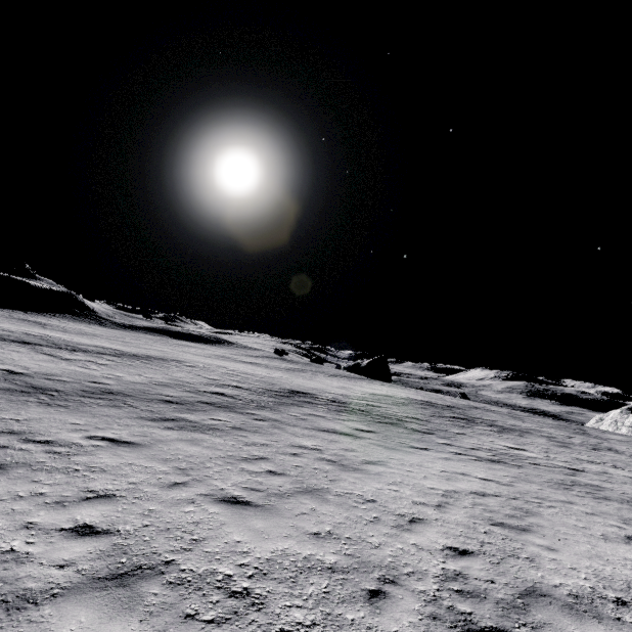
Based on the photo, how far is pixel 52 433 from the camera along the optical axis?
8019 millimetres

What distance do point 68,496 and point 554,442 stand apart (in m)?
29.6

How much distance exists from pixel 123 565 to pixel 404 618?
11.2 ft

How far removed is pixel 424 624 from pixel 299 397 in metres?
18.5

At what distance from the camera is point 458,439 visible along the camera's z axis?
18.0 meters

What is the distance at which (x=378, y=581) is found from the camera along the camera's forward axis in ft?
14.7

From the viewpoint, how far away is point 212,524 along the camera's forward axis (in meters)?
5.19

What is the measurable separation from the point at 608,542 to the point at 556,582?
3.47m

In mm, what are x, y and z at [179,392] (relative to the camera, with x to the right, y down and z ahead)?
(-6762, 3846, 16258)

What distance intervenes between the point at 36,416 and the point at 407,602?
33.2ft

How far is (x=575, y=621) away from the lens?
4.38 meters

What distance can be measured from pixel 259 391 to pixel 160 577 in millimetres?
17786

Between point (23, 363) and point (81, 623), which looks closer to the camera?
point (81, 623)

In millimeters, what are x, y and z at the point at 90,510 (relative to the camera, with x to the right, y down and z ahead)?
(-3423, 2979, 4988)

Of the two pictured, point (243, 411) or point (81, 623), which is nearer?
point (81, 623)

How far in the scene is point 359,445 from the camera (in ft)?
40.7

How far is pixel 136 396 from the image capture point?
45.2ft

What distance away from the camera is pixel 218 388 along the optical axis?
1960 cm

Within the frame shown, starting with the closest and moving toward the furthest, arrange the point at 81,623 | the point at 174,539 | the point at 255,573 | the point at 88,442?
the point at 81,623 < the point at 255,573 < the point at 174,539 < the point at 88,442

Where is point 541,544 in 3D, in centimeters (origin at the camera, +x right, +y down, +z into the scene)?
(456, 465, 658)

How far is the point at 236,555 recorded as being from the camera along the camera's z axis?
4.50 m

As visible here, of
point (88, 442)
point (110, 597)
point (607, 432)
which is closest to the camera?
point (110, 597)

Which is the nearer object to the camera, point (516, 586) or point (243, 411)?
point (516, 586)
